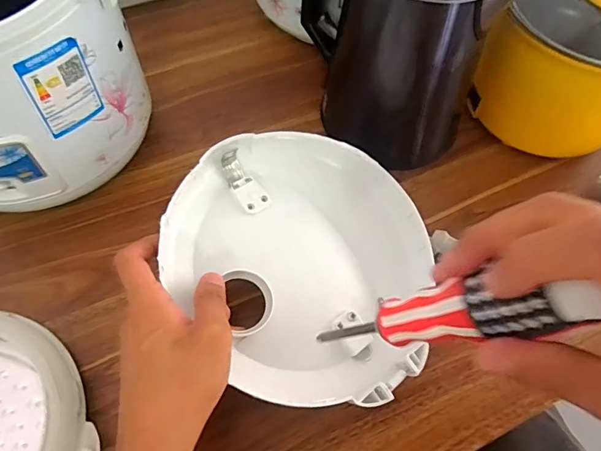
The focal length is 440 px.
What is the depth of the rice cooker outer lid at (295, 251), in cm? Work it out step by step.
Endpoints: (156, 258), (433, 258)
Physical size ≈ 21.3 cm
Size in pixels = 433 - 156 = 277 px
Distance = focal length · physical size / size in pixels = 440 · 21.3 / 277 = 33.8 cm
